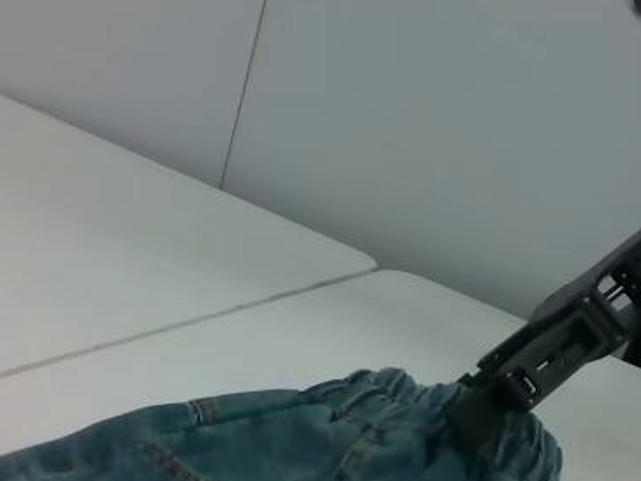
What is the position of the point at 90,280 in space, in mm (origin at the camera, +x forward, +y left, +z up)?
(650, 143, -25)

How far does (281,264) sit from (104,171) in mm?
212

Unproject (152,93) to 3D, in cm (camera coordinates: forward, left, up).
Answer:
(99.8, 15.8, 13.8)

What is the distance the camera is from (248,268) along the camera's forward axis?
76.2 cm

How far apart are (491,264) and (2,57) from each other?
0.54 metres

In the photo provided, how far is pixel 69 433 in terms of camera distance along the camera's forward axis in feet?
1.50

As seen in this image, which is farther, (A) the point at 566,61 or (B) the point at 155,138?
(B) the point at 155,138

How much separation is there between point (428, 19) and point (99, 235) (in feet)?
1.07

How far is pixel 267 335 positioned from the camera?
642mm

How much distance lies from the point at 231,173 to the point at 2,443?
55.3 cm

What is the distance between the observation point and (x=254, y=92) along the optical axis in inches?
37.31

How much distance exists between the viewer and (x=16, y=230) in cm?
70.2

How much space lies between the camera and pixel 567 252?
2.745 feet

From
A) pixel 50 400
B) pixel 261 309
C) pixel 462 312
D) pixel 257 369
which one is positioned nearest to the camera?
pixel 50 400

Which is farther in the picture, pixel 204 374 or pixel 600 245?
pixel 600 245

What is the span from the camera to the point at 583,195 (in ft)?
2.71

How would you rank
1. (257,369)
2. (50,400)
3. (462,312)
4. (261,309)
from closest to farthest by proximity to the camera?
1. (50,400)
2. (257,369)
3. (261,309)
4. (462,312)

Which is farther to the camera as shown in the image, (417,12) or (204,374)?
(417,12)

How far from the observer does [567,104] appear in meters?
0.82

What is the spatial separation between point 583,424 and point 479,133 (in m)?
0.29

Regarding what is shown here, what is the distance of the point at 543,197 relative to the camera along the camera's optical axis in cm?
83.9

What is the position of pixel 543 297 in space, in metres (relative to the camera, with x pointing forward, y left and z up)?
(0.849, -0.180, -0.046)

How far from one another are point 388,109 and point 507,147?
10.8 centimetres
